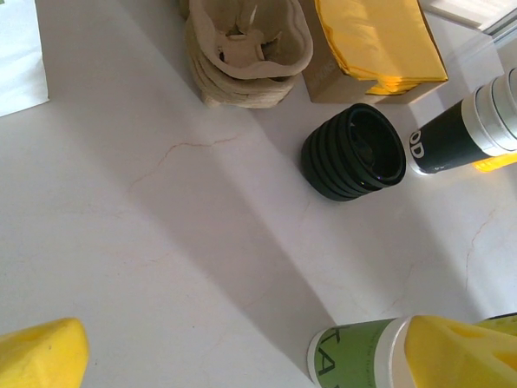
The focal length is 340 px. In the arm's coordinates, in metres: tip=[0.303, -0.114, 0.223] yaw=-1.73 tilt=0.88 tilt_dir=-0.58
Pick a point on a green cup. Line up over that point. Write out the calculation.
Green cup: at (356, 364)
Where the gripper would land: (131, 331)
Error right in the image ≈ 0.156 m
Error up in the image ≈ -0.027 m
Image right, in the arm's axes = (cos(yaw), sin(yaw)) = (cos(-1.73), sin(-1.73)) = (-0.159, -0.987)
Image up, in the arm's axes = (-sin(yaw), cos(yaw)) = (0.987, -0.159)
Move = error right × image right + error up × image up = 0.156 × (-0.159, -0.987) + (-0.027) × (0.987, -0.159) = (-0.051, -0.150) m
Goal = tip + move = (0.303, -0.114) + (-0.051, -0.150) = (0.252, -0.264) m
Distance to move = √((-0.051)² + (-0.150)²) = 0.158 m
Already lined up (within 0.02 m)? 0.158 ≥ 0.02, so no
